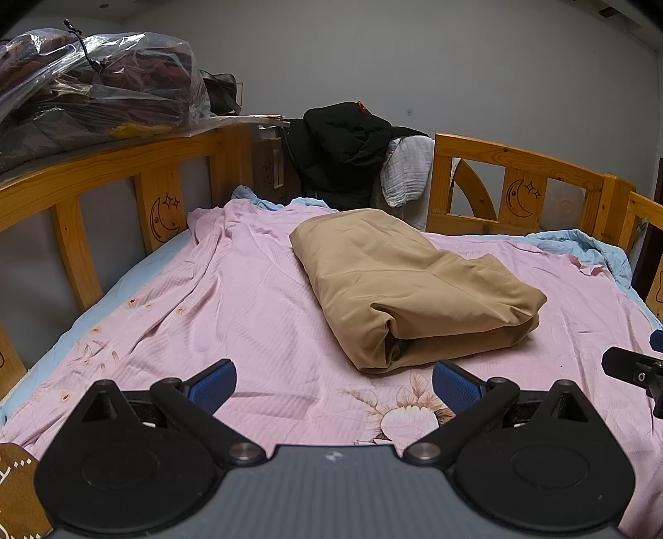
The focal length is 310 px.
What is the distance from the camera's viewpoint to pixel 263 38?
6.220 ft

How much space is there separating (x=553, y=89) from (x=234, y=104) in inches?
94.31

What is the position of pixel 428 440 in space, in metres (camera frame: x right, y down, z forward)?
(0.023, 0.036, 0.063)

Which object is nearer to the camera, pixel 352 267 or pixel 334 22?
pixel 352 267

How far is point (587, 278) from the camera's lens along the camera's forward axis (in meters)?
0.524

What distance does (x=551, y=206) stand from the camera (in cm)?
71.3

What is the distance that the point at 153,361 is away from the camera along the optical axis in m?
0.278

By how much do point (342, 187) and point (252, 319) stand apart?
758mm

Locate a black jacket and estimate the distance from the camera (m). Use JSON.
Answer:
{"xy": [344, 154], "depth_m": 0.922}

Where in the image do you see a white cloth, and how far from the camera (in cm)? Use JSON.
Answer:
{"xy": [406, 174], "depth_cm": 106.3}

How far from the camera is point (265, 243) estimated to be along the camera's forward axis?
53.6cm

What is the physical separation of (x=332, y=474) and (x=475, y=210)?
1241 mm

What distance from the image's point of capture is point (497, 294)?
34.9 cm

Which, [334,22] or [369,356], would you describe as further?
[334,22]

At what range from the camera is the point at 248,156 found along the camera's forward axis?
77.1 centimetres

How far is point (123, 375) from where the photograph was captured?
0.255 metres

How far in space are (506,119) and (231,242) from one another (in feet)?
7.459

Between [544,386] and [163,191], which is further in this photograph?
[163,191]

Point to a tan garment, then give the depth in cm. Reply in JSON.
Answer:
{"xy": [410, 286], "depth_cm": 31.4}

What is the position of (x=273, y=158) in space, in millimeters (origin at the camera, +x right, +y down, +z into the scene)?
(-209, -455, 1038)
